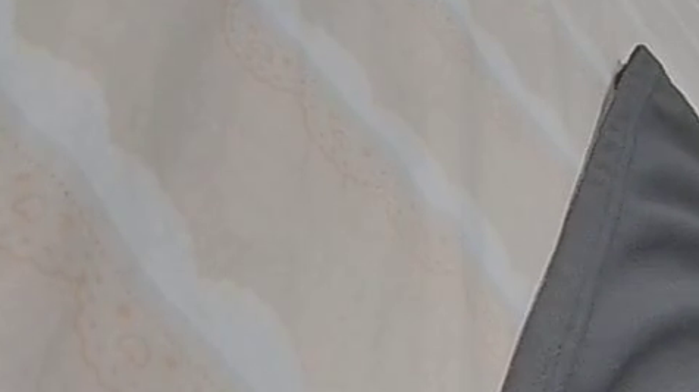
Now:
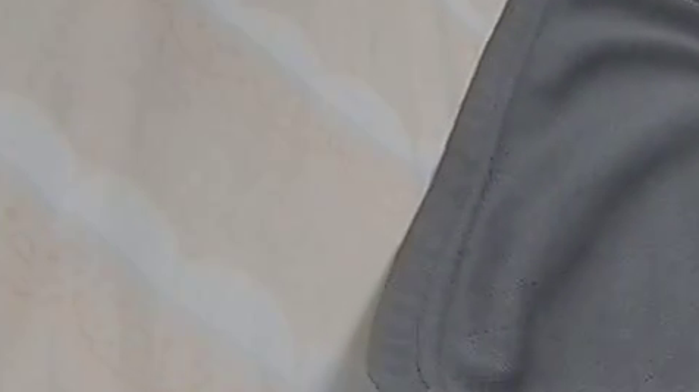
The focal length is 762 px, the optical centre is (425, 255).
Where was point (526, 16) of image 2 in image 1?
[577, 278]
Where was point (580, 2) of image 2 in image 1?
[638, 252]
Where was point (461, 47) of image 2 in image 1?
[492, 332]
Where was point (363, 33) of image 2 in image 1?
[366, 317]
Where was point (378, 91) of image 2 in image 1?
out of view
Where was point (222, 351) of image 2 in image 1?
out of view
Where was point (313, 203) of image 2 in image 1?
out of view
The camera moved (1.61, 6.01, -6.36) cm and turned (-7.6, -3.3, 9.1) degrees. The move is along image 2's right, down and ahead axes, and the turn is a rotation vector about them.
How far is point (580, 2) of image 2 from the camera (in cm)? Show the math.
Match in image 1: (638, 252)
Lens distortion: too large to triangulate
Estimated depth ≈ 30.3 cm
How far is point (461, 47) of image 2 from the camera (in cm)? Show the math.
Match in image 1: (492, 332)
Lens distortion: small
Corrected for the turn = (492, 332) rotated by (7.6, 3.3, -9.1) degrees = (539, 216)
Disparity in y = 216 - 47 = 169 px
Pixels from centre = 216 - 255 = -39 px
Depth = (focal length × move down - pixels from centre × move ahead) / disparity = (762 × 6.01 - (-39) × (-6.36)) / 169 = (4579.62 - 248.04) / 169 = 4331.58 / 169 = 25.6 cm
